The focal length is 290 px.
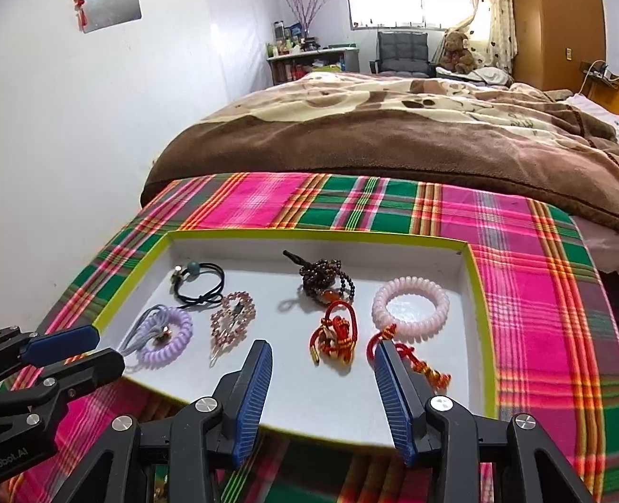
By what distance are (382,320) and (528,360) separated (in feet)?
0.36

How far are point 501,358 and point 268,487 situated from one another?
0.17 metres

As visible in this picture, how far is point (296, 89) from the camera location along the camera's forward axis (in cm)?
108.4

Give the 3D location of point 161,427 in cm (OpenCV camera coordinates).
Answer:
(-4.5, 5.1, 6.7)

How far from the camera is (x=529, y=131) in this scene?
2.198 feet

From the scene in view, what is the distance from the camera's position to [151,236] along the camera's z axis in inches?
13.38

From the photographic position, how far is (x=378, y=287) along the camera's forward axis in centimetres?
21.6

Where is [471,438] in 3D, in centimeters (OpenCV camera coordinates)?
(4.1, 4.7, 5.5)

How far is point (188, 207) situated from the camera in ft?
1.25

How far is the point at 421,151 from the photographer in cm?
59.5

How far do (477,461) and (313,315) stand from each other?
0.532 feet

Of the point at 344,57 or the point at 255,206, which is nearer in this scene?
the point at 255,206

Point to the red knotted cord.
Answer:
(423, 365)

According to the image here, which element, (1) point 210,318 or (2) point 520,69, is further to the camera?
(2) point 520,69

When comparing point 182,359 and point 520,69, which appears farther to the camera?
point 520,69

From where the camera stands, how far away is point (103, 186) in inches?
46.33

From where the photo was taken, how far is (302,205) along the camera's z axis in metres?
0.33

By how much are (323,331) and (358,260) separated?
0.07 meters
